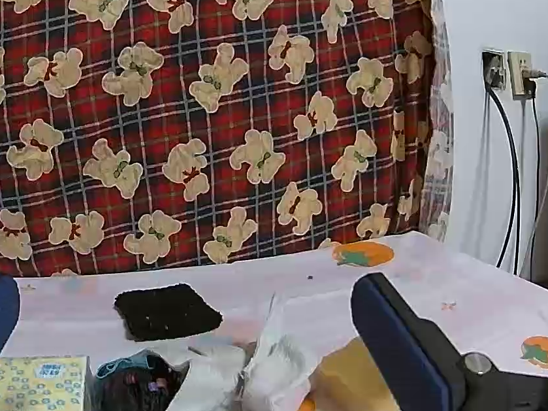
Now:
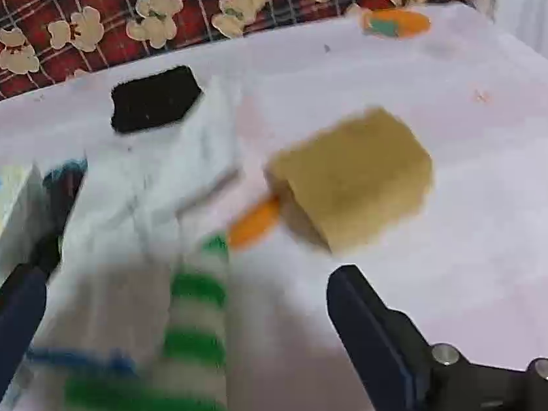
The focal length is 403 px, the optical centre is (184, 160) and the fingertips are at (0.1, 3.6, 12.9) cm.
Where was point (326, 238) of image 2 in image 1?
out of view
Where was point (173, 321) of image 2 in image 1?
out of view
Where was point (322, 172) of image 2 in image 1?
[363, 367]
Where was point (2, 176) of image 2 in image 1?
[56, 362]
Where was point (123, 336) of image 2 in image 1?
out of view
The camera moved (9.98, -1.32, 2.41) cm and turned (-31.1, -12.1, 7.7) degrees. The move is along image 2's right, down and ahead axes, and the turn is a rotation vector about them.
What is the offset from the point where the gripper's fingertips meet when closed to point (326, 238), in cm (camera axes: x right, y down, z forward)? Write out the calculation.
Same point in image 1: out of view, so can't triangulate
Depth by eye ≈ 18.2 cm
Right of the camera ≈ 6.8 cm
Down from the camera ≈ 3.7 cm
Offset = (right, down, depth) - fingertips = (6.8, 3.7, 18.2) - (0.1, 3.6, 12.9) = (6.7, 0.1, 5.3) cm
Between the fingers? no
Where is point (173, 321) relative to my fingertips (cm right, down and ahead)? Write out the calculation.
Same point in image 1: out of view, so can't triangulate
Depth by eye ≈ 15.9 cm
Right of the camera ≈ -0.5 cm
Down from the camera ≈ 6.7 cm
Offset = (right, down, depth) - fingertips = (-0.5, 6.7, 15.9) - (0.1, 3.6, 12.9) = (-0.6, 3.1, 3.0) cm
Between the fingers? no
